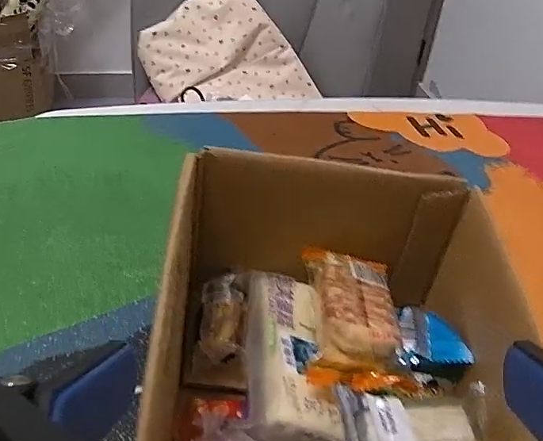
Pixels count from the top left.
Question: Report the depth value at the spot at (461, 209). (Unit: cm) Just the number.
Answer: 31.5

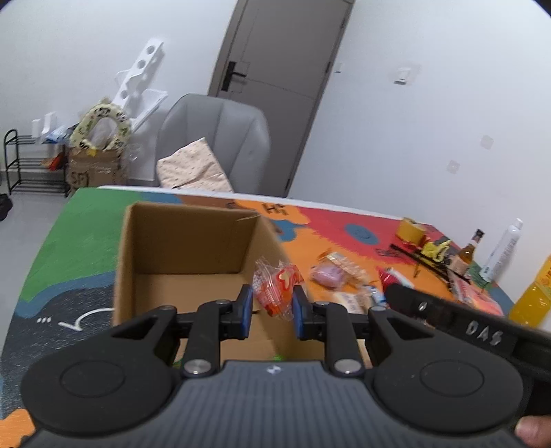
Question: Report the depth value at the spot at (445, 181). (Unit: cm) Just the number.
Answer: 91.2

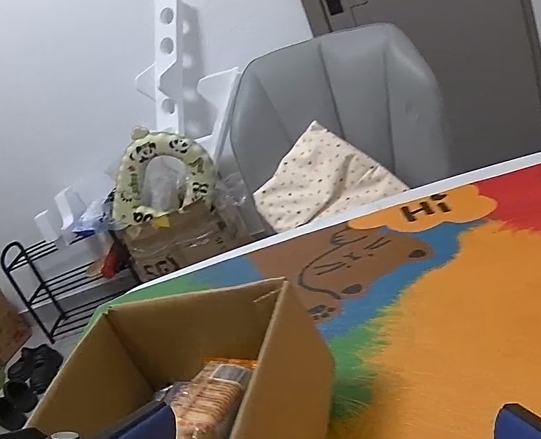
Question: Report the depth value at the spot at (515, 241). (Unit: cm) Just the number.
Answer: 42.6

